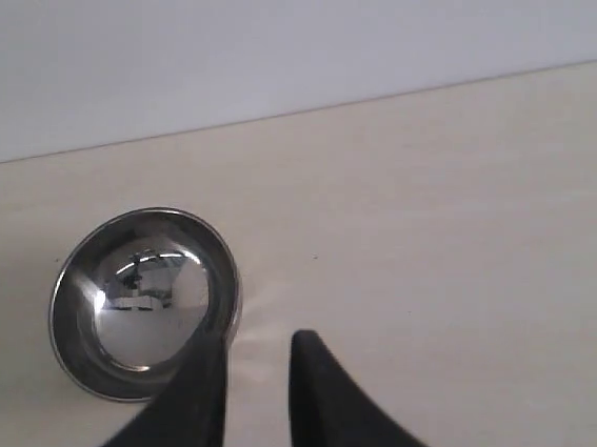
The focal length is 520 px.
left or right to line up w/ the patterned bowl at (144, 299)?
=> Left
How far does the hand have to reach forward to get level with the patterned bowl at (144, 299) (centimetres)?
=> ~24 centimetres
